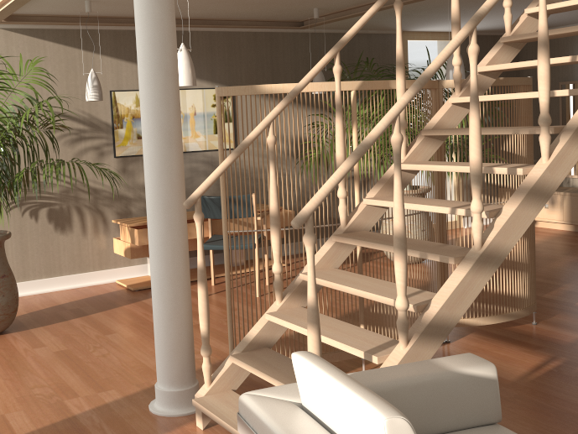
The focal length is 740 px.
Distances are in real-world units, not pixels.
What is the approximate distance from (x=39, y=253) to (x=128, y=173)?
1.11 metres

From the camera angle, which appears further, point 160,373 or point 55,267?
point 55,267

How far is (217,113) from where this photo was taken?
394cm

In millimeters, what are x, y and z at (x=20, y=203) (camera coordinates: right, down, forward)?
(-2392, -118, 6490)

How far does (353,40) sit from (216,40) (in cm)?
173

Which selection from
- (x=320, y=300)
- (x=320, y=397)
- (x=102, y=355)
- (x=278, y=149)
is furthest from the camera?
(x=278, y=149)

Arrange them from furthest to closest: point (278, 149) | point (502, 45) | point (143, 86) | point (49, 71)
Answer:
point (278, 149)
point (49, 71)
point (502, 45)
point (143, 86)

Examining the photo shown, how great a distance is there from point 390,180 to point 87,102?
370 centimetres

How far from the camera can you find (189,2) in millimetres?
6197

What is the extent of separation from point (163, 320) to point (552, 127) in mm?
2068

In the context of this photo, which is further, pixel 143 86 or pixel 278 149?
pixel 278 149

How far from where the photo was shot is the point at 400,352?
2981 millimetres

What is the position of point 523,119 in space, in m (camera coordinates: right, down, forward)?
(1.49, -0.63, 4.85)

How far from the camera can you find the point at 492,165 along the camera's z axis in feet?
11.7

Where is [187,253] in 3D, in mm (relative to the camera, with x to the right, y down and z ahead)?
(-516, 183, 3761)

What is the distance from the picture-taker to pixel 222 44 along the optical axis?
7.43 m

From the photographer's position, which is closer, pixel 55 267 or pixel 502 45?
pixel 502 45

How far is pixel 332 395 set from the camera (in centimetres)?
209

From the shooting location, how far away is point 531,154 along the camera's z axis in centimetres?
498

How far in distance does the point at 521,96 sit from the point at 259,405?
2.29 meters

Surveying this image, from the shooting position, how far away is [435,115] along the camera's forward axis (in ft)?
14.0

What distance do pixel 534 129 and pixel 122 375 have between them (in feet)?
8.69

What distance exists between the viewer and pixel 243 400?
2.41m
